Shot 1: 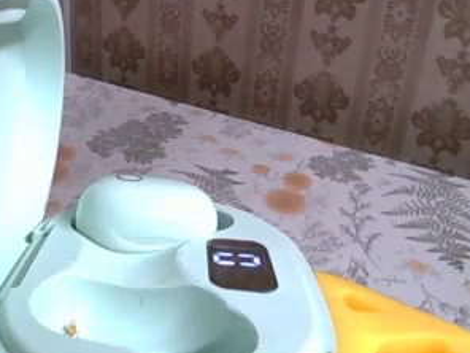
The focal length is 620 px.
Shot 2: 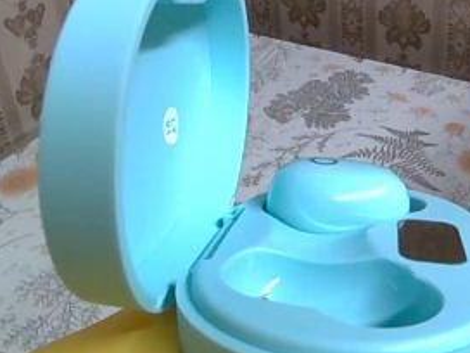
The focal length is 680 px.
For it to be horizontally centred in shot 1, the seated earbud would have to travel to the right.
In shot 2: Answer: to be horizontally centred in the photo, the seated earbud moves left.
